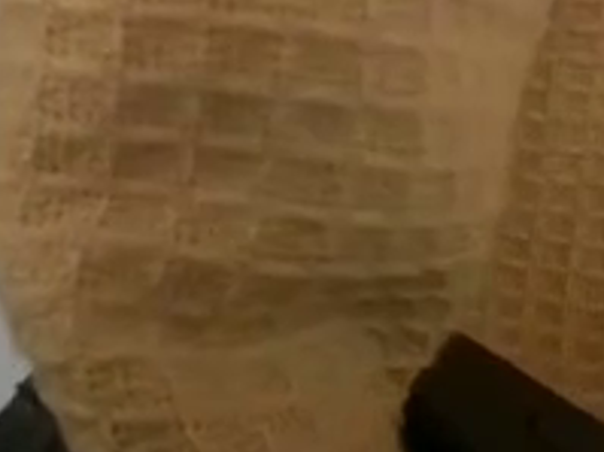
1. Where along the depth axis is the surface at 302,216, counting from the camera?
0.072 metres
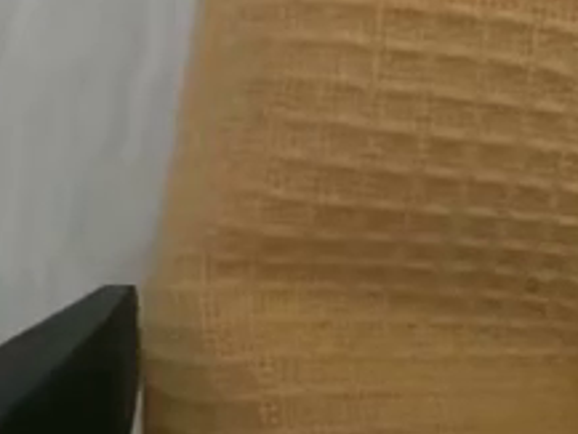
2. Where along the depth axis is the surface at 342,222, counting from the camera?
0.082 metres
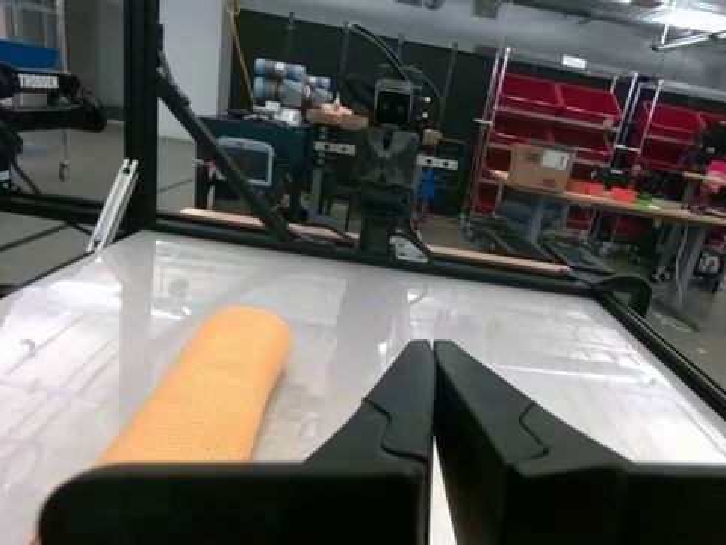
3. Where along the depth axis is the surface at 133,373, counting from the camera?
0.406 metres
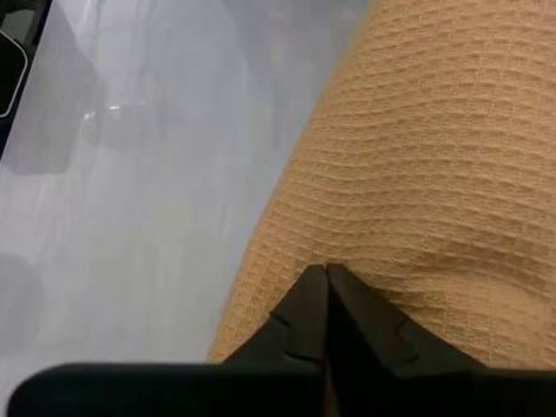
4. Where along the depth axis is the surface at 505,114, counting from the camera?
0.105 metres
